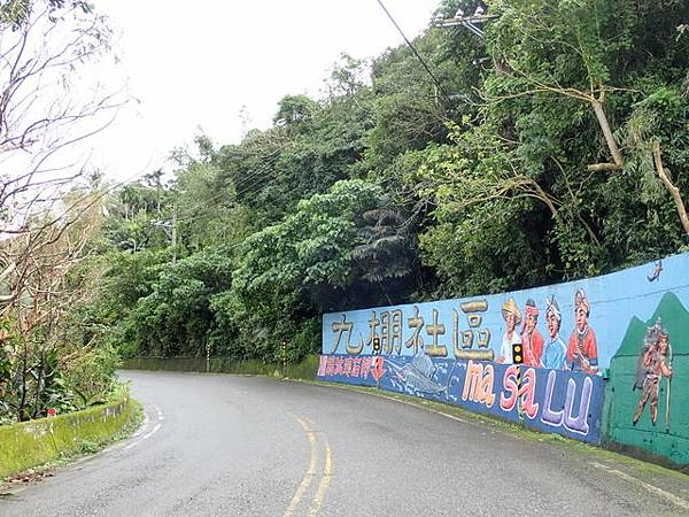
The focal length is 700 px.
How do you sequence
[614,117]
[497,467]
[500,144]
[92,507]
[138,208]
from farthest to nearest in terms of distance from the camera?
[138,208] → [500,144] → [614,117] → [497,467] → [92,507]

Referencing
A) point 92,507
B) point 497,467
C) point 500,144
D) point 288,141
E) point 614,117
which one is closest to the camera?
point 92,507

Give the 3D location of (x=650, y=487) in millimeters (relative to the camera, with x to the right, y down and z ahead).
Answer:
(3435, 2571, 7879)

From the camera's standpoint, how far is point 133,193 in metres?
10.6

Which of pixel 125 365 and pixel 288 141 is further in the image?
pixel 125 365

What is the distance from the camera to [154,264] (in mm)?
46344

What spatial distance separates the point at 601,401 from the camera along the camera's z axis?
37.1 ft

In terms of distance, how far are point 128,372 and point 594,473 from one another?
38.0m

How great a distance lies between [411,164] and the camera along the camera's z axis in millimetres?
23453

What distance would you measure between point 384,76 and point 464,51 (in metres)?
12.4

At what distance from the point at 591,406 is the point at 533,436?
153cm

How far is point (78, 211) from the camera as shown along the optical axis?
8.81m

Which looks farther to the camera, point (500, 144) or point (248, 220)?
point (248, 220)

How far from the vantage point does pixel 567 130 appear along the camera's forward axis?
52.7 ft

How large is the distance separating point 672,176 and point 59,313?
11.7 metres

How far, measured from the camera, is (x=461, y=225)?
20.0 metres

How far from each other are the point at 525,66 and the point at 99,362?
1208cm

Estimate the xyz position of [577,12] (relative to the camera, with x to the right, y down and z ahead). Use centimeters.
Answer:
(434, -459, 1309)

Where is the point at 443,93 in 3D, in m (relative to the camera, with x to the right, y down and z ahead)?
(3.23, -5.36, 22.84)

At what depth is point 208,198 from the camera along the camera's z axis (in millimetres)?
43812

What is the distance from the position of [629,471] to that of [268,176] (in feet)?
99.2

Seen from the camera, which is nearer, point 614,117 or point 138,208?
point 614,117

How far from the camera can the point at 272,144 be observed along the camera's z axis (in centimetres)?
3784
